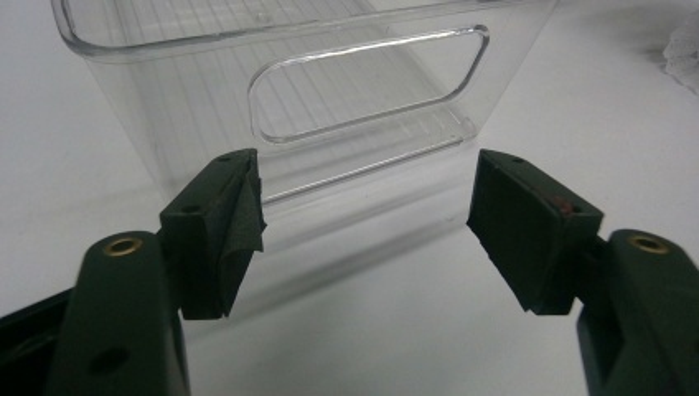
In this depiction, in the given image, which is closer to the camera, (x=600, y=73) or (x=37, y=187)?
(x=37, y=187)

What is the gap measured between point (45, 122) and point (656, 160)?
0.317 metres

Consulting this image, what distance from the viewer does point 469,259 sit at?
0.153 m

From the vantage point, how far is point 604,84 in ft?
0.779

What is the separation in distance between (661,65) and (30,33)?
1.337 feet

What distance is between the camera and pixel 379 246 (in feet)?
0.494

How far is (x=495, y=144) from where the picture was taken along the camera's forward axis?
193mm

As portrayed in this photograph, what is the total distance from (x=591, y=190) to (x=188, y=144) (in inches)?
7.47

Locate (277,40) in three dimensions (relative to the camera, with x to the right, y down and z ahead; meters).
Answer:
(-0.018, -0.039, 0.089)

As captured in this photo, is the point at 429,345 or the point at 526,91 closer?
the point at 429,345

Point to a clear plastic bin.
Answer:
(330, 84)

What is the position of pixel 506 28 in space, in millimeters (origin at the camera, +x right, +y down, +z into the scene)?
(56, -61, 128)

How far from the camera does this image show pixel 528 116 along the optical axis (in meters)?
0.209

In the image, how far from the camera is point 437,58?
22.9 centimetres

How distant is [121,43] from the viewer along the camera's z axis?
196 millimetres

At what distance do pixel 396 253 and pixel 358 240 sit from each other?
0.055 feet

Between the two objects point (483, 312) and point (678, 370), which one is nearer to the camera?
point (678, 370)

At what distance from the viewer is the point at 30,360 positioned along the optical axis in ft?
0.197
